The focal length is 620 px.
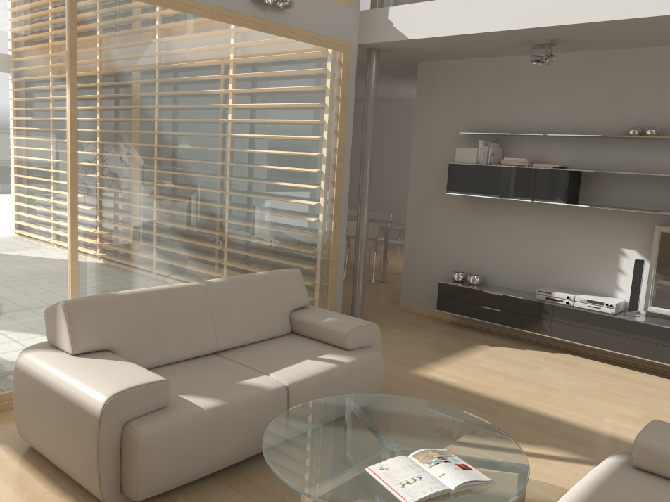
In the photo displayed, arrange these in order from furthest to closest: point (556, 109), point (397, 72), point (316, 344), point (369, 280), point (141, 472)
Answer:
point (369, 280)
point (397, 72)
point (556, 109)
point (316, 344)
point (141, 472)

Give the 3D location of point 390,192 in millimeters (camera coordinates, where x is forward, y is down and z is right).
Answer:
(11684, -1086, 1045)

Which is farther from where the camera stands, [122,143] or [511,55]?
[511,55]

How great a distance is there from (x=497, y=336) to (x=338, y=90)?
9.26ft

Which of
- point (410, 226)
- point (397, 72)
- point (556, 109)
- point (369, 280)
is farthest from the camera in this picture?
point (369, 280)

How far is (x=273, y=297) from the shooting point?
13.8ft

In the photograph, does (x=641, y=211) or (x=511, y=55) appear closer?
(x=641, y=211)

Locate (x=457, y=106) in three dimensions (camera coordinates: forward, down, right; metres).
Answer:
(6.42, -1.48, 1.25)

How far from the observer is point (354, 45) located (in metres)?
5.79

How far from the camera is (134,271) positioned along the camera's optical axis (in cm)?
436

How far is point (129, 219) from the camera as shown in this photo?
428 centimetres

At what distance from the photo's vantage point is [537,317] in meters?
5.73

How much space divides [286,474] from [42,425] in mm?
1365

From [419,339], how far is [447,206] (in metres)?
1.53

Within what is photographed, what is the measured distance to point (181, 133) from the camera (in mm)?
4499

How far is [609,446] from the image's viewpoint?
12.6ft

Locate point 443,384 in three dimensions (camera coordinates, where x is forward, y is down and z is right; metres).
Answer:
(4.73, 1.01, 0.82)

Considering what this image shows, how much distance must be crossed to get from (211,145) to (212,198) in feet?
1.32

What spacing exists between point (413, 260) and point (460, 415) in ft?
12.4

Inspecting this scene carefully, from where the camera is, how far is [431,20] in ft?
17.4

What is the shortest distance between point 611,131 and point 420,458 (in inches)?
156

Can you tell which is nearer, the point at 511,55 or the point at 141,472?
the point at 141,472

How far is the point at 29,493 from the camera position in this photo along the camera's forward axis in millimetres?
2936
